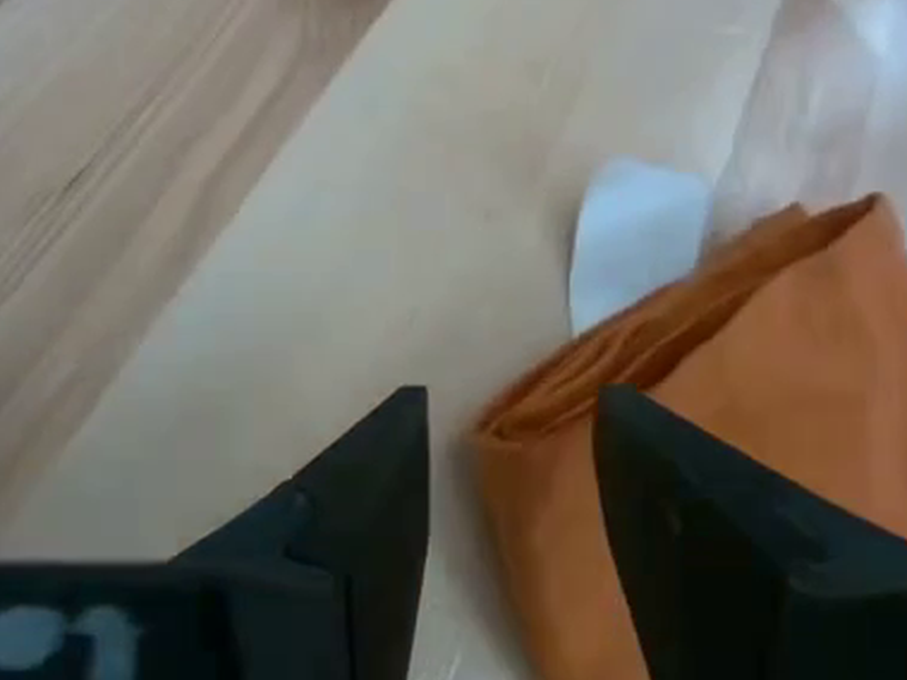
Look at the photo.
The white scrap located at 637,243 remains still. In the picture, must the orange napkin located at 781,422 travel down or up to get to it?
up
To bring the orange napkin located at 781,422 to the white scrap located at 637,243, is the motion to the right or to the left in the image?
left
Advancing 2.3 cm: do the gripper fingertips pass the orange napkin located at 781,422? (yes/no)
no
